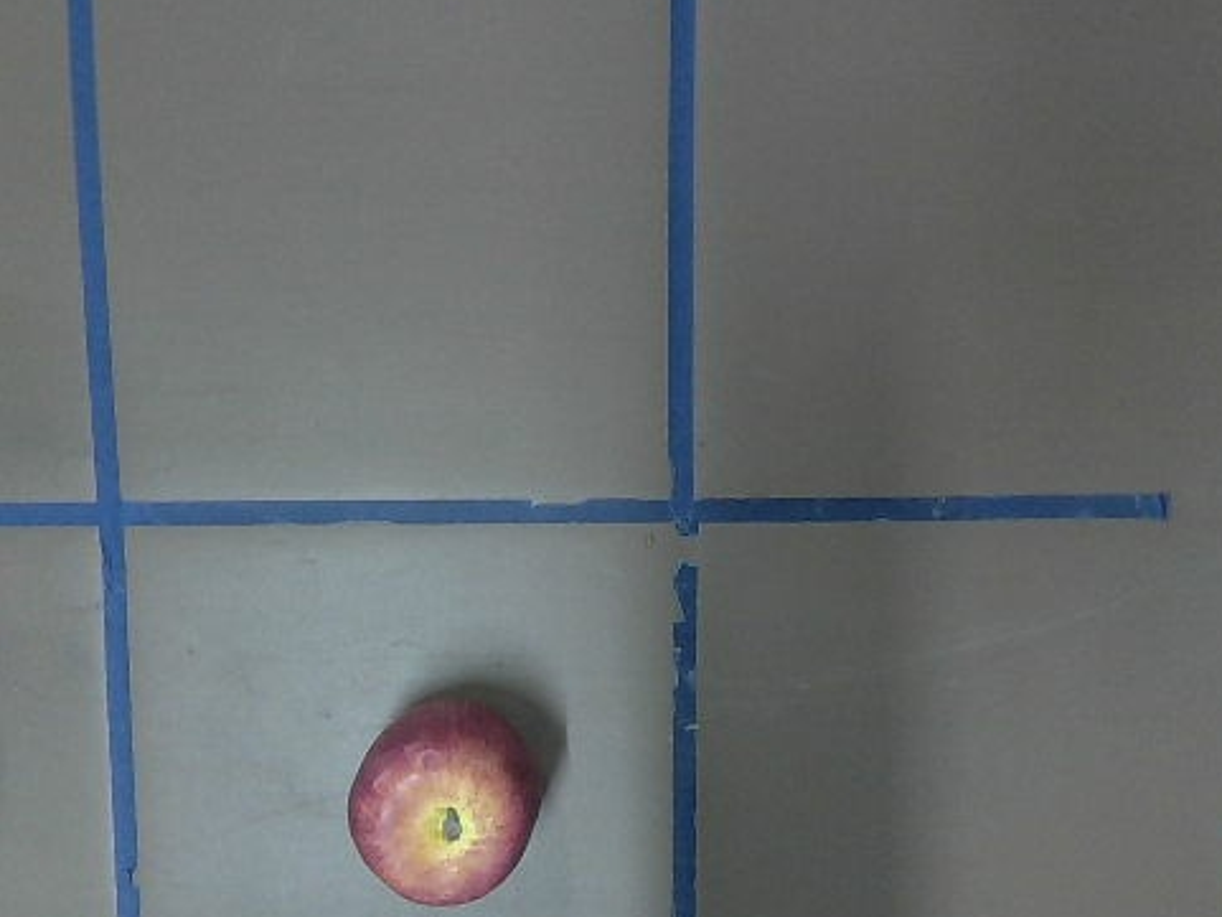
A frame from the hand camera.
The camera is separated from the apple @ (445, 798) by 44cm.
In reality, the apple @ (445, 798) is 7cm wide.
